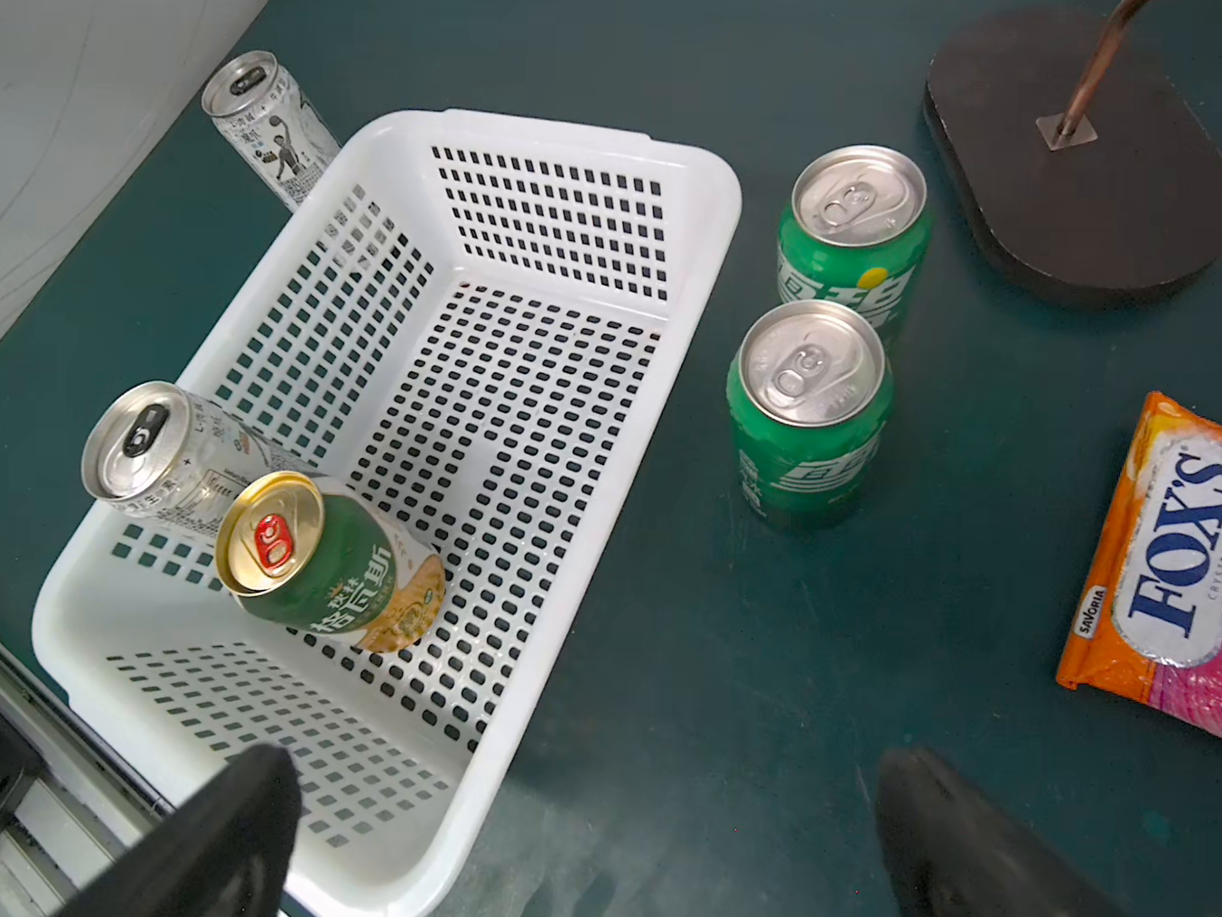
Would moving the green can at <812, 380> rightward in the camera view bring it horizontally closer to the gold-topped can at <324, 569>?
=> no
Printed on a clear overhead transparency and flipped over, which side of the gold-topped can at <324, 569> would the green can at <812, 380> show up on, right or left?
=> left
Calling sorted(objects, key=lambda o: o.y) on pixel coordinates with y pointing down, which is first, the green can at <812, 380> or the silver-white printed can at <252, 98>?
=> the silver-white printed can
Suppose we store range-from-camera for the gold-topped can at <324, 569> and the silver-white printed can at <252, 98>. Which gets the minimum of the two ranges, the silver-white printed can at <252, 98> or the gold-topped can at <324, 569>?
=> the gold-topped can
